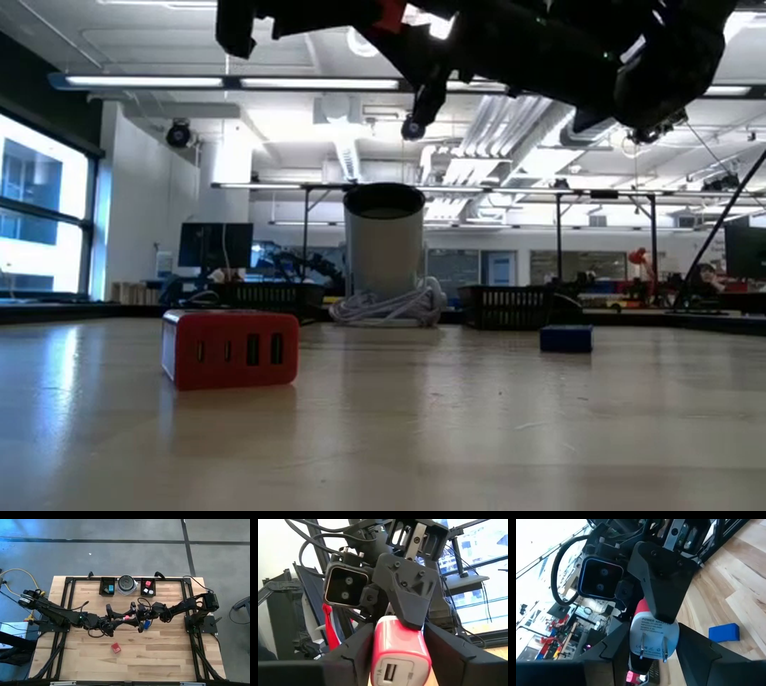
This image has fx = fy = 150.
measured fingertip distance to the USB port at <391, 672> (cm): 4.0
